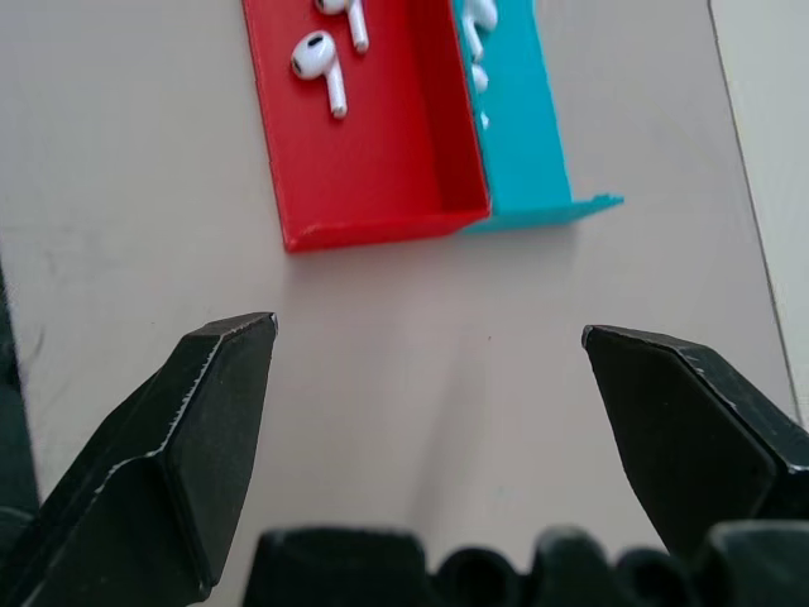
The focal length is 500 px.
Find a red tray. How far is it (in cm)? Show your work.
Location: (386, 173)
Endpoints: (266, 131), (466, 96)
Size in the image = √((466 − 266)² + (131 − 96)²) = 203 px
Physical size ≈ 7.8 cm
Depth = focal length × physical size ÷ size in the image = 500 × 7.8 ÷ 203 = 19.2 cm
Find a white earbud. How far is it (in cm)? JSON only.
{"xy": [316, 60], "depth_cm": 18.4}
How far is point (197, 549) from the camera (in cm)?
6.4
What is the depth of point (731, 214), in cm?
30.8
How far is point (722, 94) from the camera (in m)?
0.322
